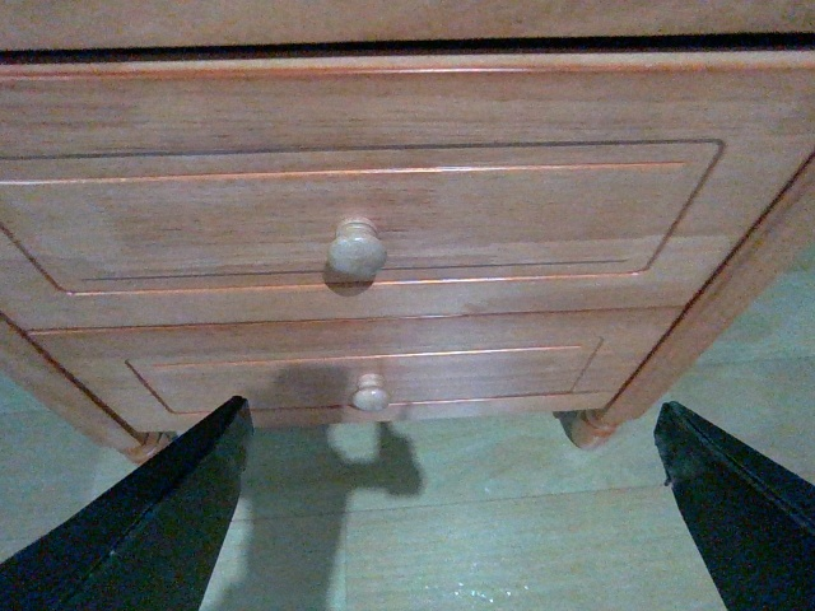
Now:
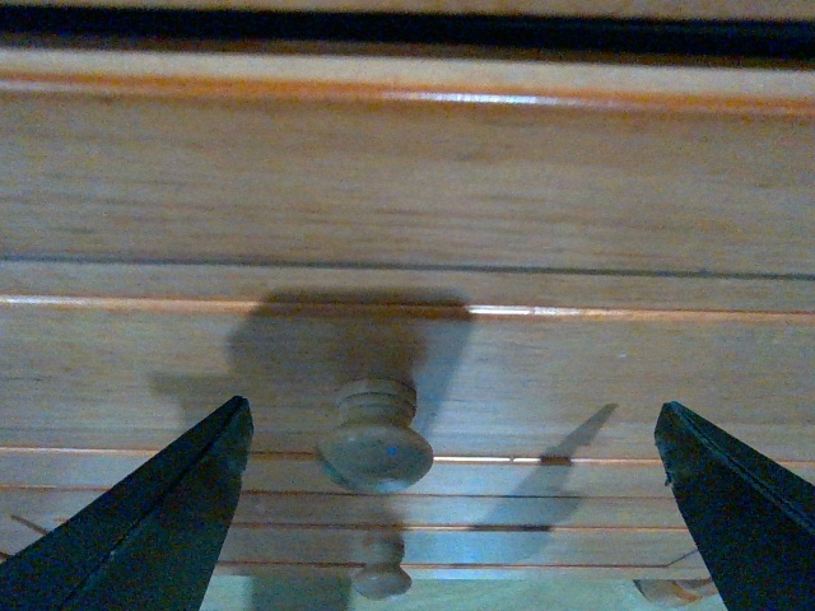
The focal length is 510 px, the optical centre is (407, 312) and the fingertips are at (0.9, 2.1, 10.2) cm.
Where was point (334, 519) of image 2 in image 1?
[337, 350]
